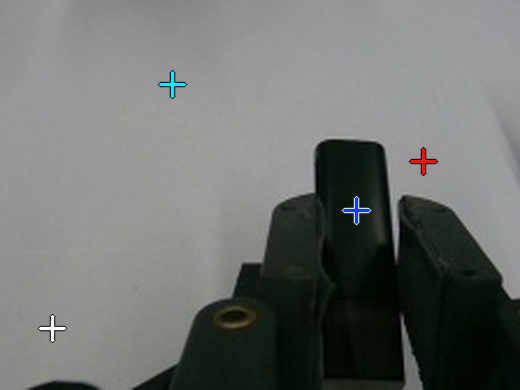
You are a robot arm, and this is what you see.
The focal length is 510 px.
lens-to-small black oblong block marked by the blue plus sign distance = 9.4 centimetres.
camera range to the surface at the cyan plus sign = 21.1 centimetres.
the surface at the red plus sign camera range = 19.3 centimetres.
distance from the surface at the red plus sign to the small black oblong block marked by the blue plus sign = 11.0 centimetres.
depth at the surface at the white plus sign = 15.0 centimetres.
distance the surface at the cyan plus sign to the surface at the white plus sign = 10.6 centimetres.
